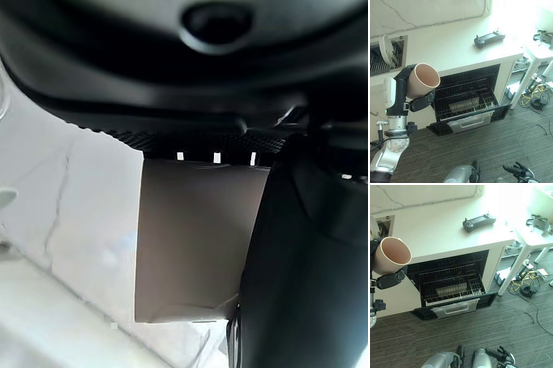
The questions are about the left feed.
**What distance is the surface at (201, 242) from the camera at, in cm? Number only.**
9.2

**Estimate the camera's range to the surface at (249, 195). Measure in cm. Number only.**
9.3

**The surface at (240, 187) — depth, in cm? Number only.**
9.4

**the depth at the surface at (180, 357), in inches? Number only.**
32.0

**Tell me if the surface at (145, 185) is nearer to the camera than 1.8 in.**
Nope.

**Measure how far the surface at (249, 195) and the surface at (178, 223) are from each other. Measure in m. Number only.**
0.030

